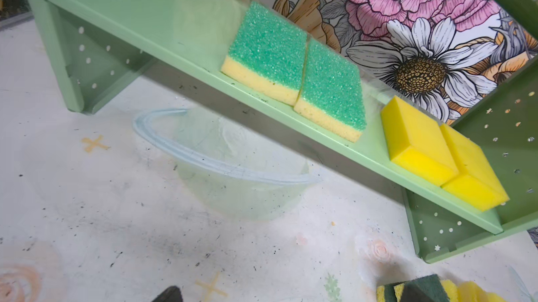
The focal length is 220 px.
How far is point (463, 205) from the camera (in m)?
0.26
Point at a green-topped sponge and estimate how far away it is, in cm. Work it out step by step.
Position in the image: (266, 52)
Opposite edges: (236, 36), (302, 68)
Span in pixels = sqrt((302 - 236)^2 + (68 - 36)^2) = 73 px
Physical span ≈ 6.1 cm
Distance = focal length * physical span / span in pixels = 220 * 6.1 / 73 = 18.4 cm
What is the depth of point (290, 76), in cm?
19.0
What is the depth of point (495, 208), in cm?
29.6
